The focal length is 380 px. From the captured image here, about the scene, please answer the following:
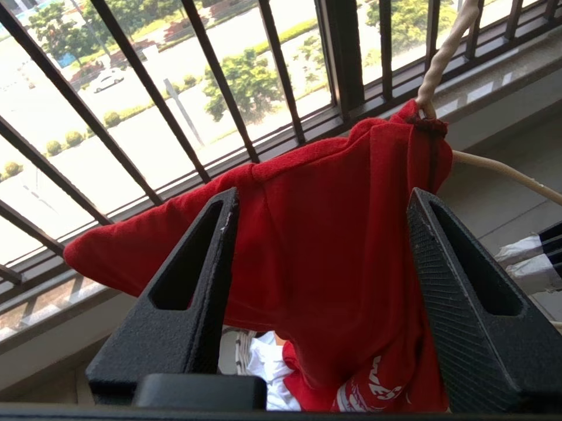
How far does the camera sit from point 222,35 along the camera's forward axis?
730mm

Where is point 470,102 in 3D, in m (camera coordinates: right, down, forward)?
(0.505, -0.288, 0.998)

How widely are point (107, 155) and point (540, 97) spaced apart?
1.21 metres

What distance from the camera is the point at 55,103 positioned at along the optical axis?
2.286 ft

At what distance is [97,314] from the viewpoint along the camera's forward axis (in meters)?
0.97

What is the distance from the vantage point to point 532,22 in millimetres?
1038

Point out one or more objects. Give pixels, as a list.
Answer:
- red garment (319,245)

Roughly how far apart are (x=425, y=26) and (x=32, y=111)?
88.4 centimetres

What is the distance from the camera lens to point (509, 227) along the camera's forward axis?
1055 mm

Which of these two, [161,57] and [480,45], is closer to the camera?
[161,57]

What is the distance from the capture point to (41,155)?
2.411ft

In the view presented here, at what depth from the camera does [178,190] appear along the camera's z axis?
3.062 feet

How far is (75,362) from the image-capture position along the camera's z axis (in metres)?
1.09

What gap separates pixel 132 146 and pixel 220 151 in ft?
0.68

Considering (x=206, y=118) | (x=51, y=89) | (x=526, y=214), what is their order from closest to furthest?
1. (x=51, y=89)
2. (x=206, y=118)
3. (x=526, y=214)

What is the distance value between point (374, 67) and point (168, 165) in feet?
1.86

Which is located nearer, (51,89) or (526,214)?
(51,89)

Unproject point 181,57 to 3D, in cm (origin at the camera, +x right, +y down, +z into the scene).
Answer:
(-19.0, -29.1, 73.0)
